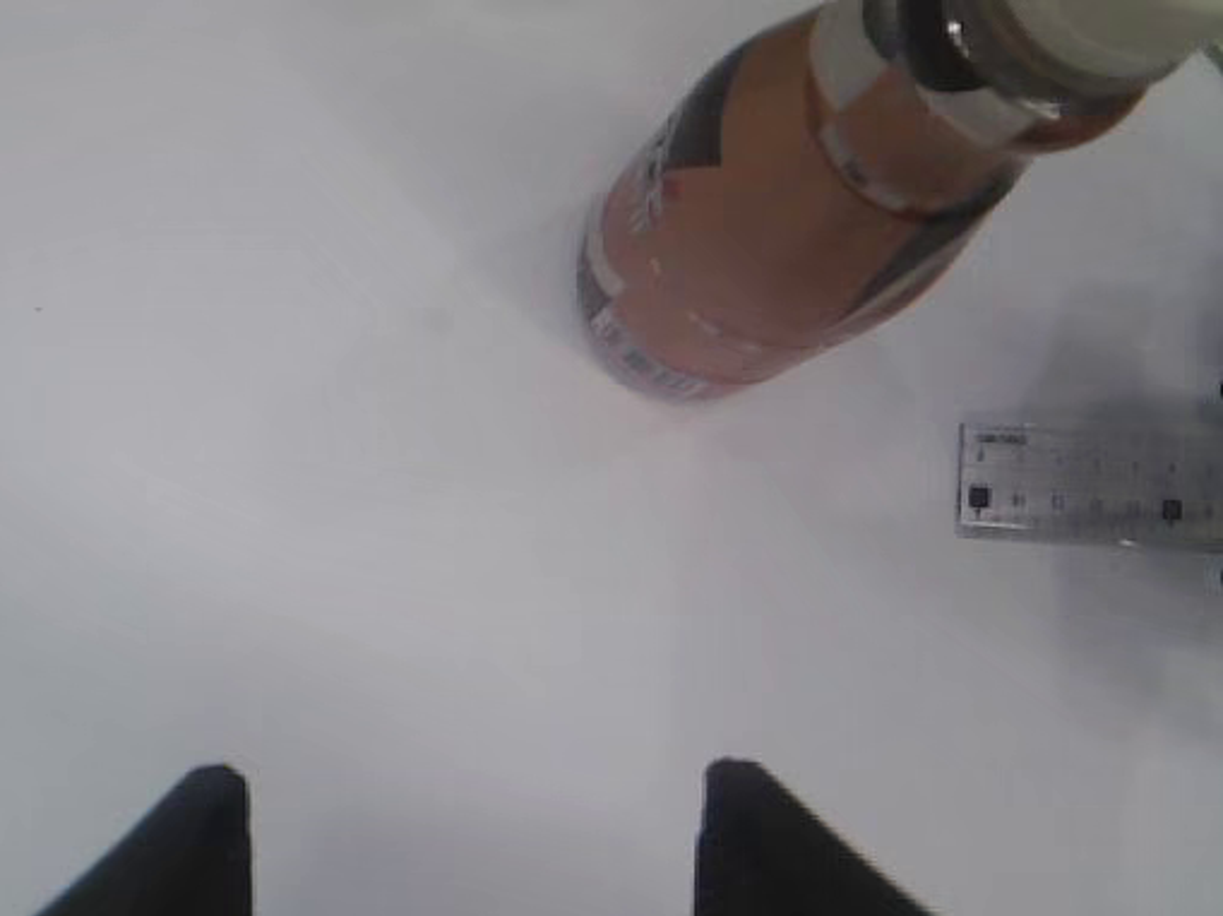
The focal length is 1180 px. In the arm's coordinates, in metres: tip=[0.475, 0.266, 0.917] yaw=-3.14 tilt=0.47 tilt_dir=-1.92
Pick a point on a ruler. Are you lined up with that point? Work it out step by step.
Ruler: pixel (1039, 482)
Where the gripper would land: (355, 727)
Error right in the image ≈ 0.168 m
Error up in the image ≈ 0.060 m
Image right, in the arm's axes = (cos(yaw), sin(yaw)) = (cos(-3.14), sin(-3.14)) = (-1.000, -0.002)
Image up, in the arm's axes = (-sin(yaw), cos(yaw)) = (0.002, -1.000)
Move = error right × image right + error up × image up = 0.168 × (-1.000, -0.002) + 0.060 × (0.002, -1.000) = (-0.168, -0.060) m
Goal = tip + move = (0.475, 0.266) + (-0.168, -0.060) = (0.307, 0.206) m
Length of the move = √((-0.168)² + (-0.060)²) = 0.178 m
Lined up (within 0.02 m)? 0.178 ≥ 0.02, so no
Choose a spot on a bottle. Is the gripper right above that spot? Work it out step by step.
Bottle: pixel (815, 186)
Where the gripper would land: (355, 727)
Error right in the image ≈ 0.061 m
Error up in the image ≈ 0.091 m
Image right, in the arm's axes = (cos(yaw), sin(yaw)) = (cos(-3.14), sin(-3.14)) = (-1.000, -0.002)
Image up, in the arm's axes = (-sin(yaw), cos(yaw)) = (0.002, -1.000)
Move = error right × image right + error up × image up = 0.061 × (-1.000, -0.002) + 0.091 × (0.002, -1.000) = (-0.061, -0.091) m
Goal = tip + move = (0.475, 0.266) + (-0.061, -0.091) = (0.414, 0.175) m
Length of the move = √((-0.061)² + (-0.091)²) = 0.110 m
Lined up (within 0.02 m)? 0.110 ≥ 0.02, so no
